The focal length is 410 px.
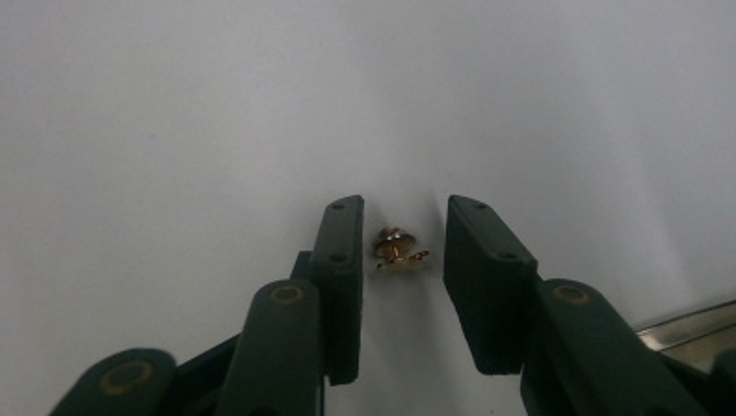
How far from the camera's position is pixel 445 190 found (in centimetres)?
11.4

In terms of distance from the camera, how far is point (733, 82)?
0.118 metres

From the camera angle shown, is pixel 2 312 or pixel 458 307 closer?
pixel 458 307

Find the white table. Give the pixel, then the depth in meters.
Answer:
(153,119), 0.111 meters

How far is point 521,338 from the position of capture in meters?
0.073

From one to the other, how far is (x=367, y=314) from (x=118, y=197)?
7.6cm

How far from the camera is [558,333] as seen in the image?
2.30 inches

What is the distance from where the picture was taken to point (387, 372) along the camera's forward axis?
0.366ft

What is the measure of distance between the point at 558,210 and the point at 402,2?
7.4 cm

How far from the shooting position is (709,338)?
0.113 metres

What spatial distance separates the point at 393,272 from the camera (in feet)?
0.367

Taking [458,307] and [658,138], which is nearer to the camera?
[458,307]

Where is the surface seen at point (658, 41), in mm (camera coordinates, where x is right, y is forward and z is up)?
(85, 118, 49)

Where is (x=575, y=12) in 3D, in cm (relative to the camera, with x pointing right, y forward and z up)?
(6.0, 11.7, 5.7)

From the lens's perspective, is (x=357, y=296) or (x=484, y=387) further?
(x=484, y=387)

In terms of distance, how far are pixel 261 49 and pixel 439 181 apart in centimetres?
6.3

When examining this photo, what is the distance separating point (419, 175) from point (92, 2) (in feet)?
0.342

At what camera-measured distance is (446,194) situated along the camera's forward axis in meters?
0.114
